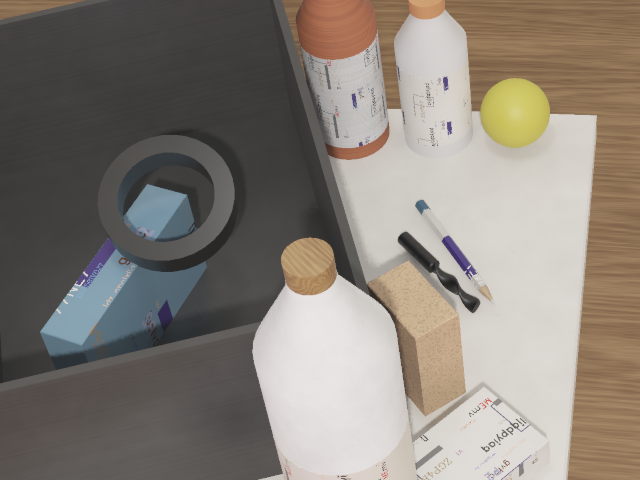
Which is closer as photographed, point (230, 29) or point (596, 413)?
point (230, 29)

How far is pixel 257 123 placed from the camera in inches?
53.93

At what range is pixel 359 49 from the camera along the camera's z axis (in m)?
1.238

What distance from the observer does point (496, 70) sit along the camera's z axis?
8.144 ft

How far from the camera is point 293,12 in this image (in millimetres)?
2655

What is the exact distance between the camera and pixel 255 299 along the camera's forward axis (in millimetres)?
1225

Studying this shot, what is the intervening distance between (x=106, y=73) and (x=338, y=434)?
534 mm

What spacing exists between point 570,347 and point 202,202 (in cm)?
35.8

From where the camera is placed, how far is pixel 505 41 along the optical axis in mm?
2529

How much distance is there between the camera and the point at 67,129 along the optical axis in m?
1.342

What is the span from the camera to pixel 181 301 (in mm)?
1228

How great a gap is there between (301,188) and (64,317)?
0.916ft

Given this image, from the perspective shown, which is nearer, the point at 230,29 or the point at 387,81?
the point at 230,29

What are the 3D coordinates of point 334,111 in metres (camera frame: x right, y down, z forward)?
(0.013, -0.112, 1.284)

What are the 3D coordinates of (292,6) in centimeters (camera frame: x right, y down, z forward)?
(-5.0, -42.3, 266.7)

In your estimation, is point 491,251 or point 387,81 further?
point 387,81

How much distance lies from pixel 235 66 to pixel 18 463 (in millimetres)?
449

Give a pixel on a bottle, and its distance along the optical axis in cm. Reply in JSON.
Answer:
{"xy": [332, 375], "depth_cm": 85.6}
